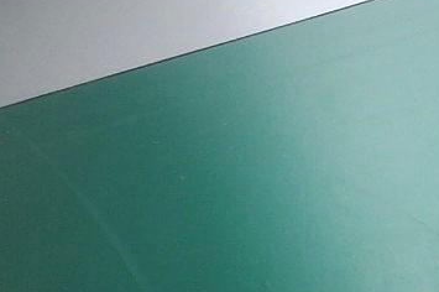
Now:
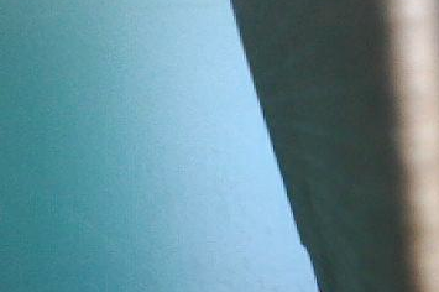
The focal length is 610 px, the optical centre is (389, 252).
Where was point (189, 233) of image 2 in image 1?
out of view
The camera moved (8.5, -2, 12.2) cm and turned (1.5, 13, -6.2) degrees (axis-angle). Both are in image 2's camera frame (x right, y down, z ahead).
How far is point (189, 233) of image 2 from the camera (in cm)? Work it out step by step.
Match in image 1: out of view, so can't triangulate
Estimated depth ≈ 34.2 cm
